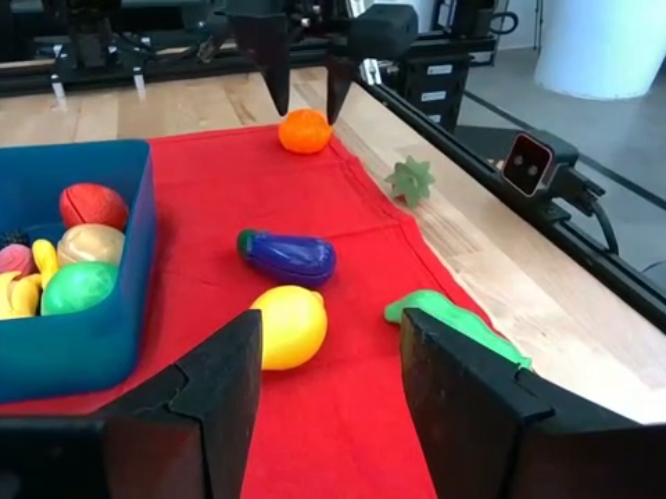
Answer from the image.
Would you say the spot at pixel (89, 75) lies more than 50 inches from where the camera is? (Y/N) N.
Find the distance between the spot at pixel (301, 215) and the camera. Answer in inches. Approx. 14.6 inches.
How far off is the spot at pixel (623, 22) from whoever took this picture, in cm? Approx. 292.2 centimeters.
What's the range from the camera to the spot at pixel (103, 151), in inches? Approx. 12.8 inches.
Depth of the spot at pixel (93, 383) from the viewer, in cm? Approx. 22.4 centimeters.
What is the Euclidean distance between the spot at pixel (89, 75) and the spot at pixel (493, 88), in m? Approx. 3.180 meters.
